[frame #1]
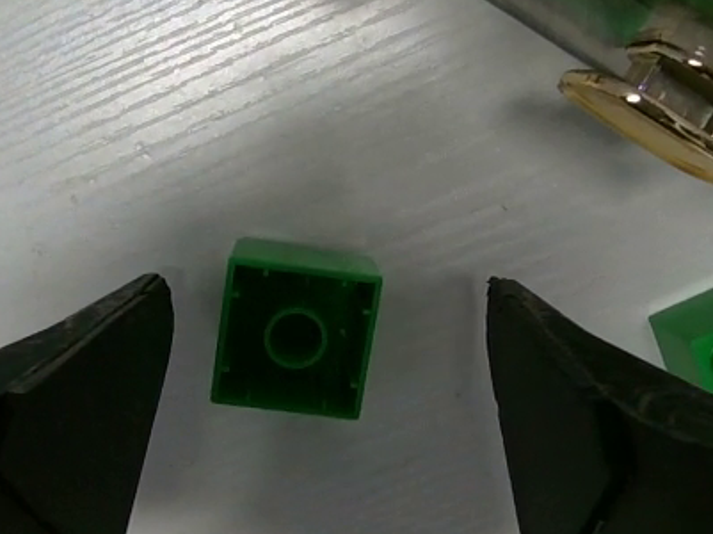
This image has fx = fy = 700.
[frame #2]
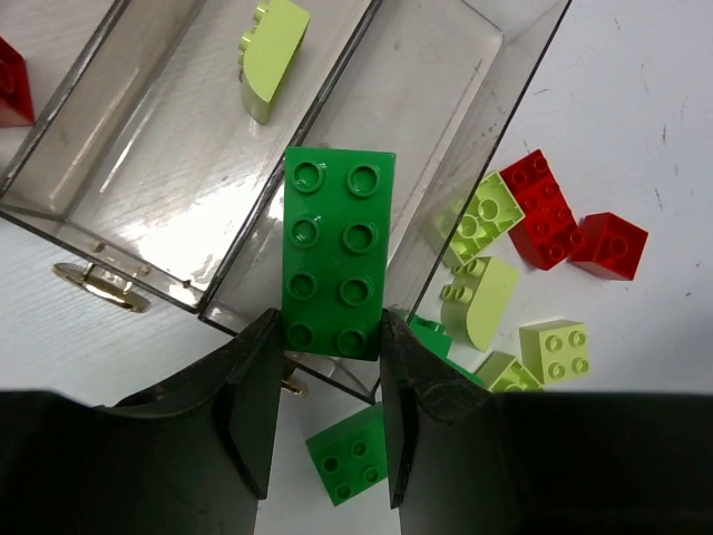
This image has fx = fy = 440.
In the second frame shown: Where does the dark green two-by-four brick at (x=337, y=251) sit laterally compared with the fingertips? 0.2 centimeters to the right
